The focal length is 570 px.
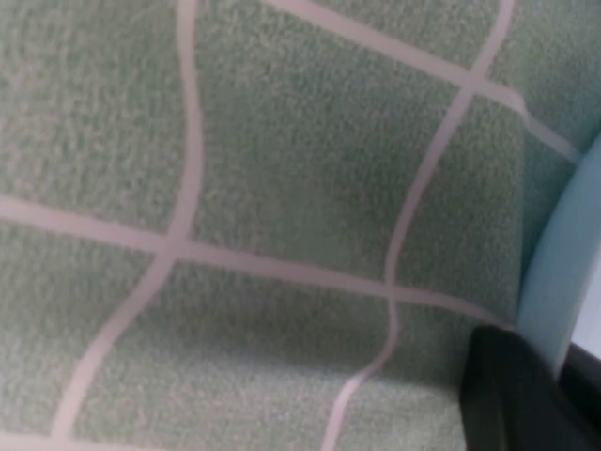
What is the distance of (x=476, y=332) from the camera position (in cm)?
11.3

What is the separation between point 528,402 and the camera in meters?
0.084

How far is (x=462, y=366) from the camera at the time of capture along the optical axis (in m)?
0.110

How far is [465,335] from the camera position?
109 mm

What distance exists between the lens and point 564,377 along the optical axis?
3.78 inches

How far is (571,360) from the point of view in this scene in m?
0.099

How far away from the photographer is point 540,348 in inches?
4.07

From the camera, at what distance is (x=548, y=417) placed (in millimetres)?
80

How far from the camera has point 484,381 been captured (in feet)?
0.321
